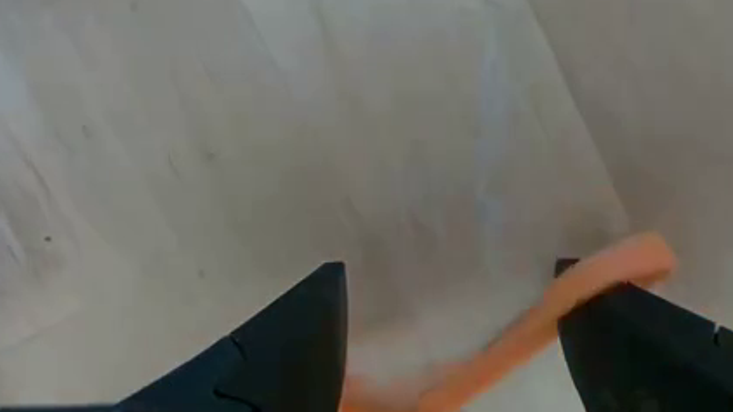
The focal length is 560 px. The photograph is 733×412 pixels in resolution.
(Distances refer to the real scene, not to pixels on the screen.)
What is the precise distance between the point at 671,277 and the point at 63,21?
131mm

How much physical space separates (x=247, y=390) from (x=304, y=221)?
0.187ft

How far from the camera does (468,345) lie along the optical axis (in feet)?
0.40

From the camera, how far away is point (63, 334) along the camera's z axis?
133 millimetres

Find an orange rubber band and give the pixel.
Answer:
(506, 357)

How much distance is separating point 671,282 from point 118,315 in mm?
118

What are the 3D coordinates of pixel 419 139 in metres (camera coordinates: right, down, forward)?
(0.010, -0.013, 0.109)

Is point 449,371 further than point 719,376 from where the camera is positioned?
Yes

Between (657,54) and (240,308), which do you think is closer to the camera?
(657,54)

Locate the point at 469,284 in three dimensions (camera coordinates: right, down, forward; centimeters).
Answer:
(2.1, 1.6, 11.6)

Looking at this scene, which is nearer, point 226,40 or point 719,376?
point 719,376

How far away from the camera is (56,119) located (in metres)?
0.12

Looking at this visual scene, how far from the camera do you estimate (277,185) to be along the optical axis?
0.378 ft

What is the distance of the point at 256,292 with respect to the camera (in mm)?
123

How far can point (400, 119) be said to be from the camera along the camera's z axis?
108 millimetres

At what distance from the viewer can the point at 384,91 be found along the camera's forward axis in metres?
0.11

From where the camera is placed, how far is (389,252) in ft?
0.38

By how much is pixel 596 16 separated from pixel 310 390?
0.261 feet
